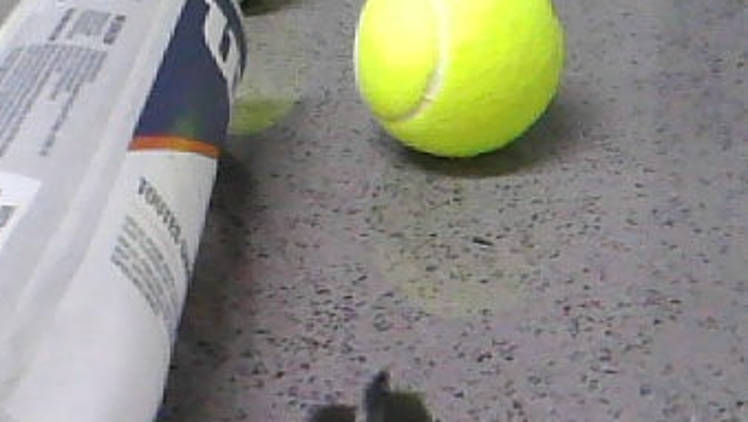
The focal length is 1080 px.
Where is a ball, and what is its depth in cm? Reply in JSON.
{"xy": [457, 51], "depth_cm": 32.3}
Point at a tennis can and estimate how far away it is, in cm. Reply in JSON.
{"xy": [38, 257], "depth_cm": 20.5}
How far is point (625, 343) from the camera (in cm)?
27.2
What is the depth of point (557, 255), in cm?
30.8
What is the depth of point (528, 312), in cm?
28.5
